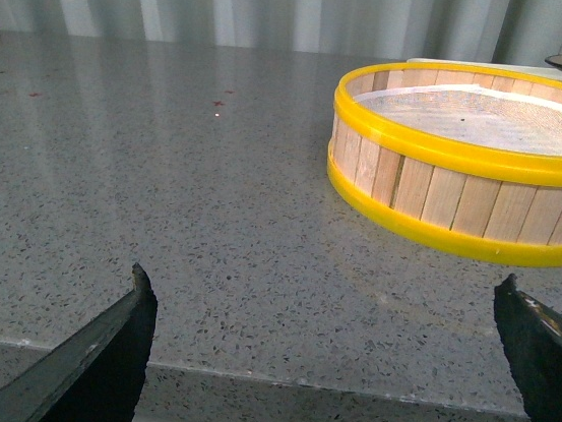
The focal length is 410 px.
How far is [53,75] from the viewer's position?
55.1 centimetres

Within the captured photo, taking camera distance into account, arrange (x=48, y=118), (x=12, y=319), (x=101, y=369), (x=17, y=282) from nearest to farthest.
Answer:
1. (x=101, y=369)
2. (x=12, y=319)
3. (x=17, y=282)
4. (x=48, y=118)

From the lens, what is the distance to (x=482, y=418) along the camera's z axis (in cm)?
15.7

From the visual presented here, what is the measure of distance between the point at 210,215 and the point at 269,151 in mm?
116

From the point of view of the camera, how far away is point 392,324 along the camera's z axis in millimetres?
189

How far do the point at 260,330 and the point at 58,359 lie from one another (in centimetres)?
12.0

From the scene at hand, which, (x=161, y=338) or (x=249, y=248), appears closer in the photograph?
(x=161, y=338)

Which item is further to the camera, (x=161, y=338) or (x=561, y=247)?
(x=561, y=247)

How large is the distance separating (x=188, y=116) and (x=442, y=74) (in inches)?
10.19

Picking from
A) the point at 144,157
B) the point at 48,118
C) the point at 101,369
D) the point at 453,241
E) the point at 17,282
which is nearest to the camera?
the point at 101,369

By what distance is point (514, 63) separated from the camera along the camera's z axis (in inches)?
28.77

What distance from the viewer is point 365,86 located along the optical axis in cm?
35.8

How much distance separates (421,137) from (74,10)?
78.9 cm

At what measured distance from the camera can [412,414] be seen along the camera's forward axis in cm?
16.1

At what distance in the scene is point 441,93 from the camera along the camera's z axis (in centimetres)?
39.1

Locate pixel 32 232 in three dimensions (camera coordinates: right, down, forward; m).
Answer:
(-0.148, 0.013, 0.241)

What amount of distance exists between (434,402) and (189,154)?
0.872 ft

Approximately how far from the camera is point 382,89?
1.236 ft

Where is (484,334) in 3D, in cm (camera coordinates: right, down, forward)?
(9.5, 5.7, 18.7)

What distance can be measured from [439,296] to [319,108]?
1.028ft

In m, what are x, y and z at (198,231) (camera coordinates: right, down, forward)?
(-0.050, 0.012, 0.248)

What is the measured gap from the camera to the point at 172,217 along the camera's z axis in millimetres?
261

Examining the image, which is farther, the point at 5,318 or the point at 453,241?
the point at 453,241
